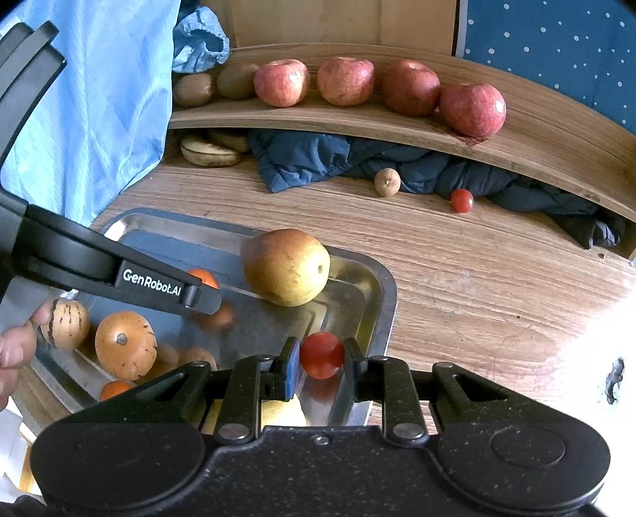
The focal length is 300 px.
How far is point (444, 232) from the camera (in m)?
0.263
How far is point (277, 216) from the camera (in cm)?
28.3
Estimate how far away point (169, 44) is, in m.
0.262
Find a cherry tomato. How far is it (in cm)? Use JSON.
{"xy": [321, 348], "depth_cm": 14.2}
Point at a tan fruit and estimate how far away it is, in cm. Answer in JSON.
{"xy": [286, 264], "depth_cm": 18.1}
